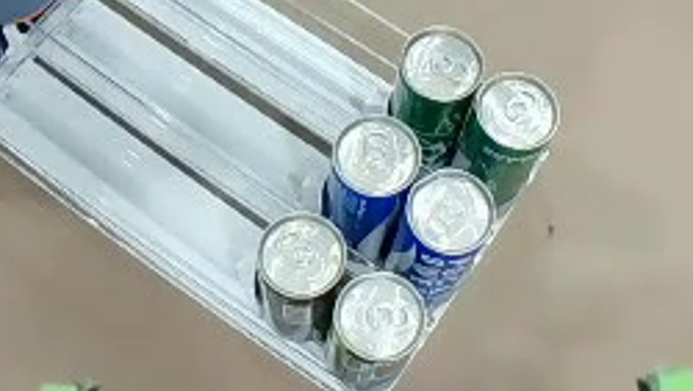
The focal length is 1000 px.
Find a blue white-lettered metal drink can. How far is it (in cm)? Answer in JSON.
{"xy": [444, 223], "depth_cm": 56.3}
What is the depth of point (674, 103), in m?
0.776
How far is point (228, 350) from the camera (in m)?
0.657
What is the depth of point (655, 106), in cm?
77.3
